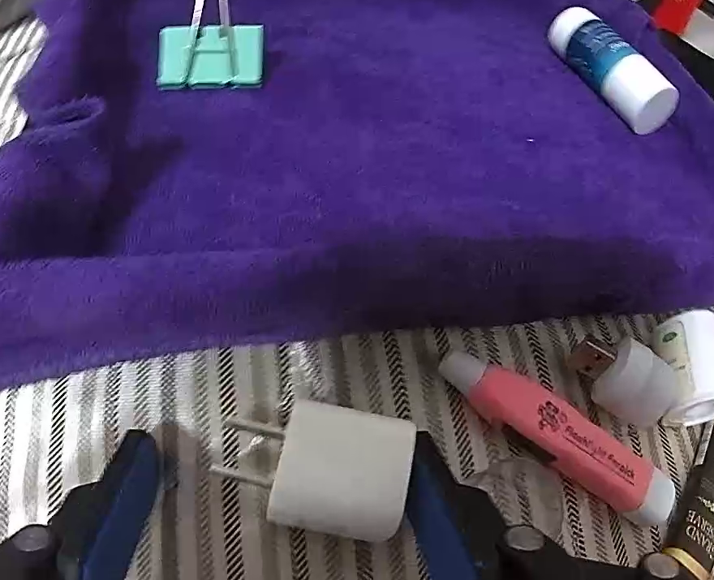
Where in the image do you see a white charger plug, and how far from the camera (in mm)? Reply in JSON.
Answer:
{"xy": [340, 480], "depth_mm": 99}

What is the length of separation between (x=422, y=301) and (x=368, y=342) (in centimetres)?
2.6

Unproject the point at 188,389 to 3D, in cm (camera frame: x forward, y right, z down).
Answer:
(12.6, -4.5, 2.7)

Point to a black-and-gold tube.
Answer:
(707, 496)

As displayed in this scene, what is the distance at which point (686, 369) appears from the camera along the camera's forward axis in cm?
13.4

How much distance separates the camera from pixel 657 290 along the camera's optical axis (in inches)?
5.52

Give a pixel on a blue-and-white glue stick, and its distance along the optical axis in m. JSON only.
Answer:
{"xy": [610, 67], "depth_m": 0.220}

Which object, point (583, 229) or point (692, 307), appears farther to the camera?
point (583, 229)

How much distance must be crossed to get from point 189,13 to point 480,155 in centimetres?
15.3

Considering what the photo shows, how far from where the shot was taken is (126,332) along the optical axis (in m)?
0.11

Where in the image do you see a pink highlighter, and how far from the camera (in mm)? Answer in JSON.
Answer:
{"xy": [569, 440], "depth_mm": 125}

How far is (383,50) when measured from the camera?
8.70 inches

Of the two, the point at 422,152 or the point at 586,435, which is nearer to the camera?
the point at 586,435

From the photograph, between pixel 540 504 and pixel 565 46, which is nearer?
pixel 540 504

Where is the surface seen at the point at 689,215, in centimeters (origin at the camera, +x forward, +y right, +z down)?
(20.4, 16.6, -3.8)

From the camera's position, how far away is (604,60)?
22.2 cm

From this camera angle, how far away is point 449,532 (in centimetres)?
8.2

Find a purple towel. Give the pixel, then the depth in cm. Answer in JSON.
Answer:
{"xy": [327, 155], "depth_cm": 17.4}

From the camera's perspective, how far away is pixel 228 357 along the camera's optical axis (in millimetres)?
132

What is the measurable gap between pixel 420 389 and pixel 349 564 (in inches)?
2.03

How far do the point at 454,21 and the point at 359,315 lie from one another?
21.1cm

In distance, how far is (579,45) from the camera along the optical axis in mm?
232

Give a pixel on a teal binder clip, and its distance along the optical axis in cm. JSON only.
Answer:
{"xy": [210, 54], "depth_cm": 18.0}
